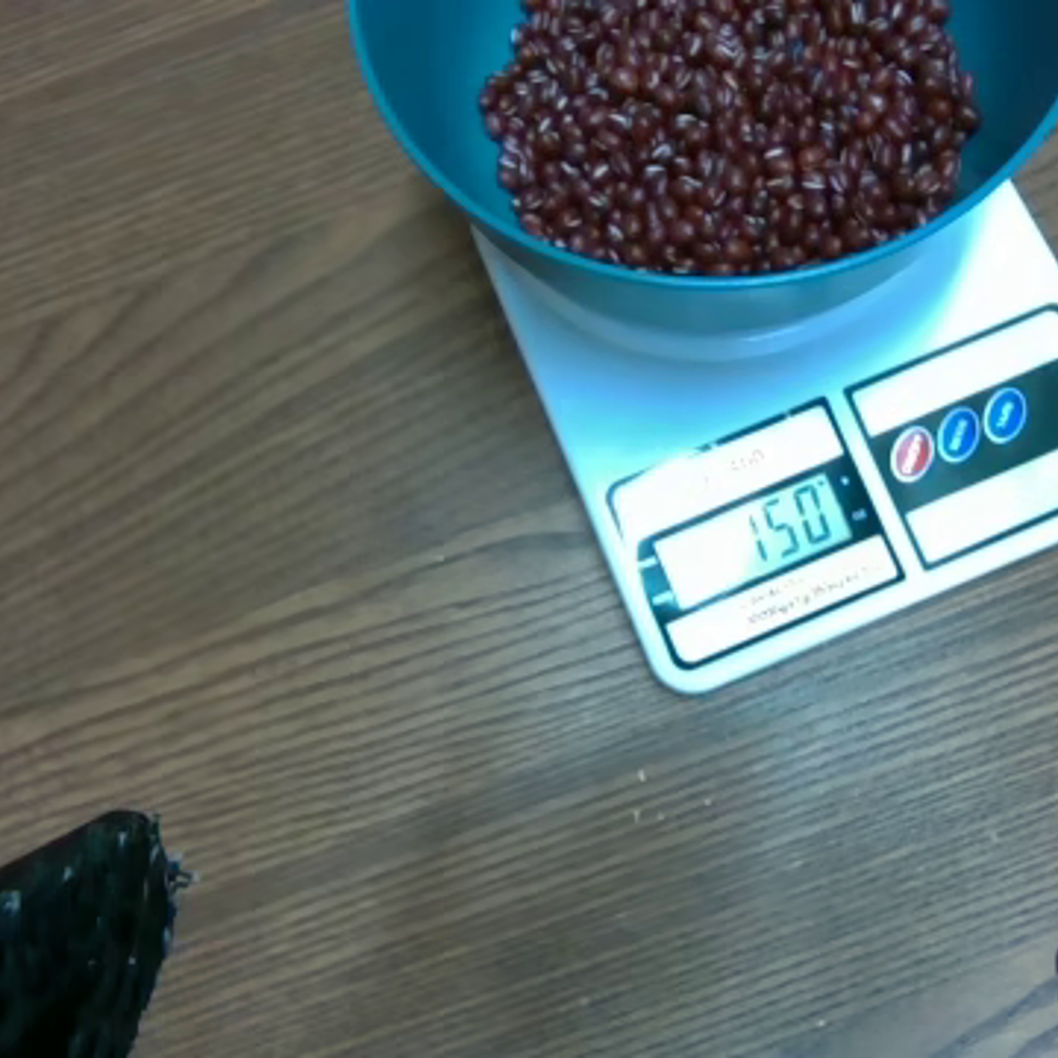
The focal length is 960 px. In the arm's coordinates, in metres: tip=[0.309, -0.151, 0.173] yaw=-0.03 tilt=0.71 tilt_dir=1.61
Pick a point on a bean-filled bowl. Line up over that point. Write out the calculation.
Bean-filled bowl: pixel (718, 310)
Going straight down, the gripper lands at: (663, 808)
Error right in the image ≈ 0.013 m
Error up in the image ≈ 0.108 m
Image right, in the arm's axes = (cos(yaw), sin(yaw)) = (cos(-0.03), sin(-0.03)) = (1.000, -0.030)
Image up, in the arm's axes = (-sin(yaw), cos(yaw)) = (0.030, 1.000)
Move = error right × image right + error up × image up = 0.013 × (1.000, -0.030) + 0.108 × (0.030, 1.000) = (0.016, 0.108) m
Goal = tip + move = (0.309, -0.151) + (0.016, 0.108) = (0.325, -0.043) m
Distance to move = √(0.016² + 0.108²) = 0.109 m
Lined up already (within 0.02 m)? 0.109 ≥ 0.02, so no
